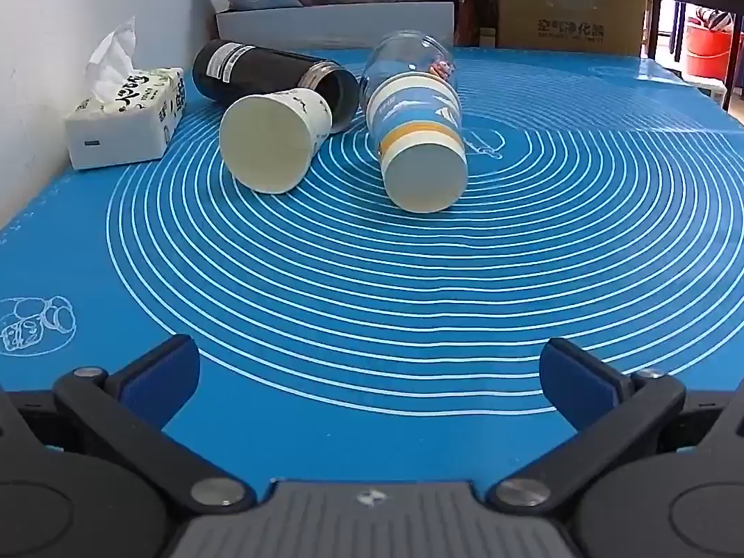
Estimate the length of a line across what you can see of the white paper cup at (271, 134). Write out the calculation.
Actual size ≈ 6.9 cm
Edges: (228, 108), (312, 158)
Apparent size = √((312 - 228)² + (158 - 108)²) = 98 px
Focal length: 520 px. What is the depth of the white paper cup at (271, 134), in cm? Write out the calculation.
Depth = focal length · actual size / apparent size = 520 · 6.9 / 98 = 36.6 cm
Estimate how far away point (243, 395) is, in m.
0.21
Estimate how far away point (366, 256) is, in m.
0.29
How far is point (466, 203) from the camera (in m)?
0.34
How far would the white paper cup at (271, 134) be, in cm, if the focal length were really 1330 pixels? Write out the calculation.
Depth = focal length · actual size / apparent size = 1330 · 6.9 / 98 = 93.6 cm
